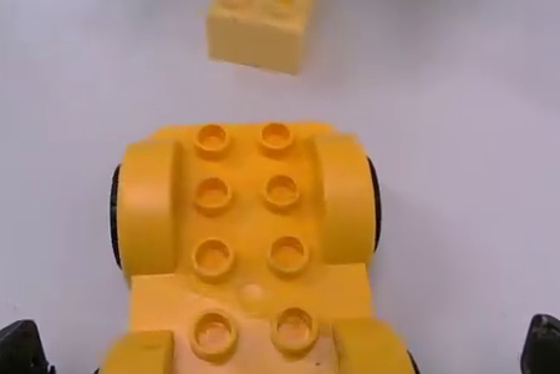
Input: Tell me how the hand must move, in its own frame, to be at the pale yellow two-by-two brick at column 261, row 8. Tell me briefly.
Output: Roughly 8mm left, 50mm up and 95mm forward.
